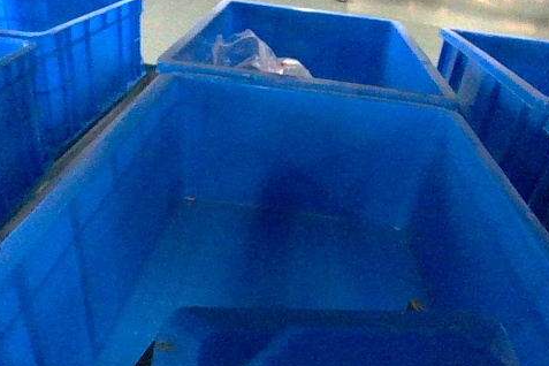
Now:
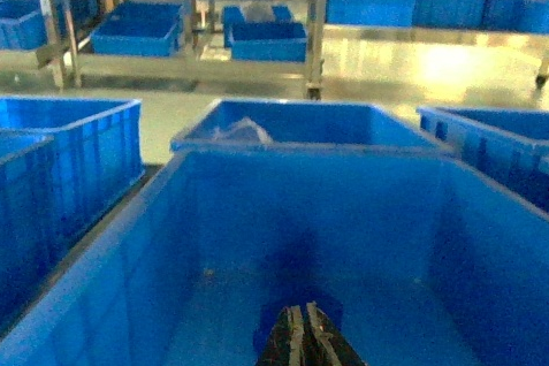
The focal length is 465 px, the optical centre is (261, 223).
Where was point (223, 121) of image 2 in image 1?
[229, 27]
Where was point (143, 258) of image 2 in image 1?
[102, 207]
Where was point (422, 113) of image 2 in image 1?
[445, 37]
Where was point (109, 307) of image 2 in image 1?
[55, 267]
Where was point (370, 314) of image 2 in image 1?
[341, 261]
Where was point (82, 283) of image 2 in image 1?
[18, 253]
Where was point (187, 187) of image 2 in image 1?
[168, 116]
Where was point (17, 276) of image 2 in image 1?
out of view
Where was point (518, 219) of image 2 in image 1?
[493, 199]
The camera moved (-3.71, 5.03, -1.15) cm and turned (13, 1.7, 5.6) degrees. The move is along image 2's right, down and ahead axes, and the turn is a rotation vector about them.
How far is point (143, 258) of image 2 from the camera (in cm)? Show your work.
Match in image 1: (102, 207)
Lens distortion: small
With the camera's turn undone = (102, 207) rotated by (-13, -1.7, -5.6) degrees = (87, 331)
Disparity in y = 331 - 258 = 73 px
Pixels from centre = 331 - 223 = 108 px
Depth = (focal length * move down - pixels from centre * move ahead) / disparity = (465 * 5.03 - 108 * (-1.15)) / 73 = (2338.95 - (-124.2)) / 73 = 2463.15 / 73 = 33.7 cm
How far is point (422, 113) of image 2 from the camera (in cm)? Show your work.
Match in image 1: (445, 37)
Lens distortion: small
With the camera's turn undone = (445, 37) rotated by (-13, -1.7, -5.6) degrees = (405, 137)
Disparity in y = 137 - 113 = 24 px
Pixels from centre = 137 - 223 = -86 px
Depth = (focal length * move down - pixels from centre * move ahead) / disparity = (465 * 5.03 - (-86) * (-1.15)) / 24 = (2338.95 - 98.9) / 24 = 2240.05 / 24 = 93.3 cm
